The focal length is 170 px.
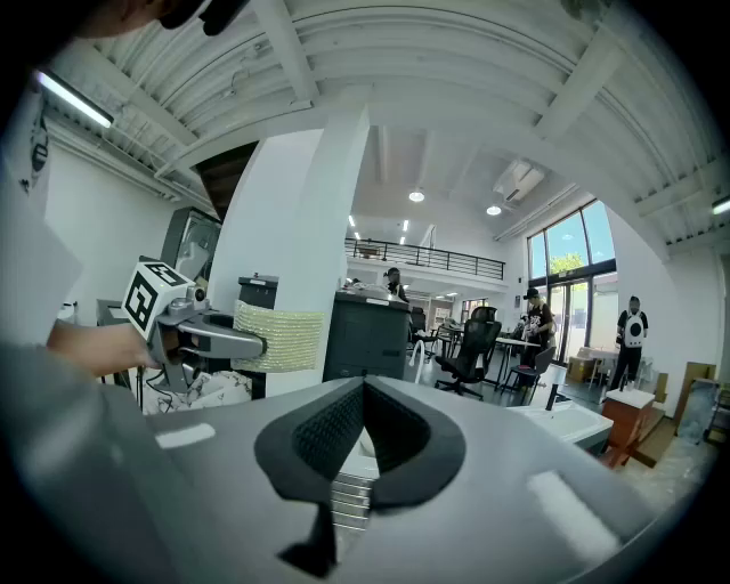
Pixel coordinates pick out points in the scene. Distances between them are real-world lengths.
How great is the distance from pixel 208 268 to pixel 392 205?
589.6 cm

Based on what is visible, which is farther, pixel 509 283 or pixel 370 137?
pixel 509 283

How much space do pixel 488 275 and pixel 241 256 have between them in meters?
7.45

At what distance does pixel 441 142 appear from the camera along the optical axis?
362.5cm

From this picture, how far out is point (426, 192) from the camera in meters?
5.72

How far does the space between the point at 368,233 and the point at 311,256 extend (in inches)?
245.83

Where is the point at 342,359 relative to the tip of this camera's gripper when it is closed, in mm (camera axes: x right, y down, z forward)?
(-123, 335, 855)

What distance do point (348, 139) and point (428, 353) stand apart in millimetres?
3979

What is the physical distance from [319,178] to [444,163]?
221.05 inches

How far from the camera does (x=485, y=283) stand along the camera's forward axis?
576.4 centimetres

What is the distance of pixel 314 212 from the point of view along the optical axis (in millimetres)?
754

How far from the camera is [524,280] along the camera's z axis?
4.67 metres

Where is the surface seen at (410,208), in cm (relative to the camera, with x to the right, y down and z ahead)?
(165.2, -313.6, 586.5)

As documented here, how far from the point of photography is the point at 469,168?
4.08m

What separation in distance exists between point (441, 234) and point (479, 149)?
315.0 centimetres

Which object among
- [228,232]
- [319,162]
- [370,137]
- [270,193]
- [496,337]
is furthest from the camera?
[370,137]

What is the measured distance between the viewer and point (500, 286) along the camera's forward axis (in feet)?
18.53

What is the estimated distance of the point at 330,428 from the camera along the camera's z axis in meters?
0.07

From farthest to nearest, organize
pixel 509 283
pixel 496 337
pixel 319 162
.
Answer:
pixel 509 283
pixel 496 337
pixel 319 162

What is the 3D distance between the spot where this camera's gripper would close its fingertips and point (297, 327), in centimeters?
12.9

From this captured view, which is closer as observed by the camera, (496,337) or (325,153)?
(325,153)

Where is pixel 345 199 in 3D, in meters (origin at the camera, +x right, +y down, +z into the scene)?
(-0.110, -0.515, 0.870)

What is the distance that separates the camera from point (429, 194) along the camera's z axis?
574.0 centimetres

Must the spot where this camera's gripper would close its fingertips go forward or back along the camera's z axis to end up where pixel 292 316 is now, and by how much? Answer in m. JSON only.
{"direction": "forward", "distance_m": 0.098}

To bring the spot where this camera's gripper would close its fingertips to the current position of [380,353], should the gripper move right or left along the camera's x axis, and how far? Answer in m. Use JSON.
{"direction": "right", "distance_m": 0.097}

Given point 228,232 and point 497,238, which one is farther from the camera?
point 497,238

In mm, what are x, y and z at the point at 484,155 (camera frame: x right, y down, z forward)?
(3285, -3803, 3434)
